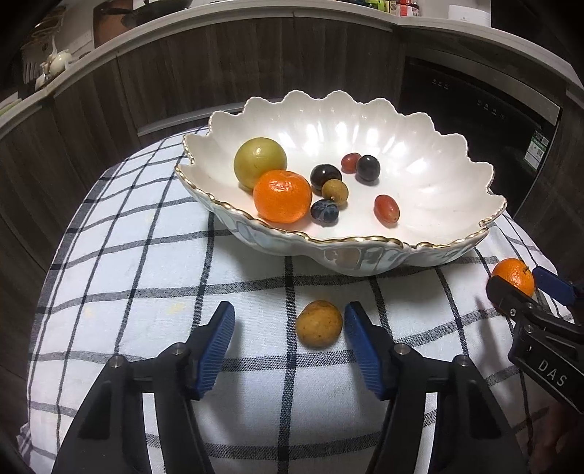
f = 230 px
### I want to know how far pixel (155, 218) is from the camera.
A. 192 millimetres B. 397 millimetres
A

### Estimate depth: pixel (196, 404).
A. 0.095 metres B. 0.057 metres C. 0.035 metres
A

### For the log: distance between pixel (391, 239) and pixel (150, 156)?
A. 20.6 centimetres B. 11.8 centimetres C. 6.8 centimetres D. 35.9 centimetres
D

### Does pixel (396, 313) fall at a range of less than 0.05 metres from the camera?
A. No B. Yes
A

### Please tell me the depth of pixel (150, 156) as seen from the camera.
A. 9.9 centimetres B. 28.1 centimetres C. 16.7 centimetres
B

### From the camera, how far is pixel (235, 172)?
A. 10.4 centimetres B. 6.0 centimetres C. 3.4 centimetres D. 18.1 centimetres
D

